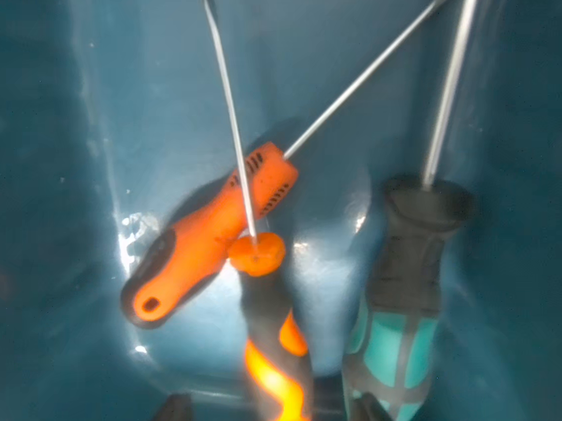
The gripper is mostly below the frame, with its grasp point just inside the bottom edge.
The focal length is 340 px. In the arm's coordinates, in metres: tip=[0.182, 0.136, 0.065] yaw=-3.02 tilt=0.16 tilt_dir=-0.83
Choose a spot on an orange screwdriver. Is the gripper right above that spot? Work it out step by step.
Orange screwdriver: at (278, 353)
Going straight down, the gripper lands at: (279, 331)
Gap right in the picture ≈ 0.000 m
Gap up in the picture ≈ -0.009 m
Picture right, in the arm's axes = (cos(yaw), sin(yaw)) = (cos(-3.02), sin(-3.02)) = (-0.993, -0.121)
Picture up, in the arm's axes = (-sin(yaw), cos(yaw)) = (0.121, -0.993)
Move = gap right · picture right + gap up · picture up = 0.000 · (-0.993, -0.121) + (-0.009) · (0.121, -0.993) = (-0.001, 0.009) m
New position = tip + move = (0.182, 0.136) + (-0.001, 0.009) = (0.181, 0.145) m
Distance to move = √((-0.001)² + 0.009²) = 0.009 m
Lined up (within 0.02 m)? 0.009 < 0.02, so yes
